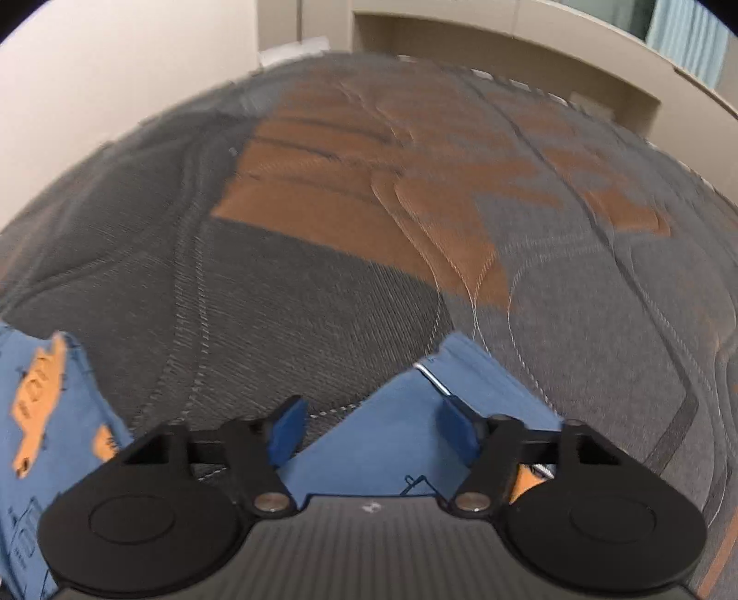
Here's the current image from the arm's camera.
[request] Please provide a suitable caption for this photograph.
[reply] A black gripper is positioned over blue printed fabric on a quilted surface.
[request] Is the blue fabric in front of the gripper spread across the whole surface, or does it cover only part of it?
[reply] Only part of it
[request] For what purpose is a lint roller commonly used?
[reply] Removing lint and hair from fabric
[request] The point at (396, 438) from the bed cover at (369, 207), distance?
[reply] Approx. 8.1 in.
[request] Does the bed cover at (369, 207) fall at a range of less than 30 in from the camera?
[reply] Yes.
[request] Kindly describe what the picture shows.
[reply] The picture shows a black gripper with blue fingertips above a grey and brown quilted surface, with blue fabric bearing orange prints in the foreground and a pale recessed shelf in the background.
